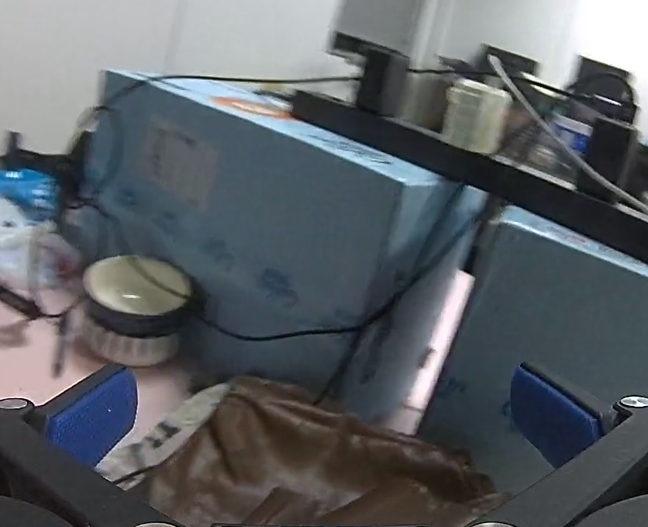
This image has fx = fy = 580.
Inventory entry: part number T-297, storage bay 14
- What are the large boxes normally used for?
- They are normally used for packing, storing or shipping goods.
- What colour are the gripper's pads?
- Dark blue
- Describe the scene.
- Two large blue-grey boxes stand on a pale pinkish surface, with a dark bar and assorted items above them and black cables hanging across. A shiny brown material lies in front, and a round container with a pale top sits to the left. The gripper's two blue-padded fingers show at the lower edges.
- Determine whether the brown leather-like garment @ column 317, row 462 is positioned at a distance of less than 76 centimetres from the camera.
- Yes.
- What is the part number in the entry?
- The part number is T-297.
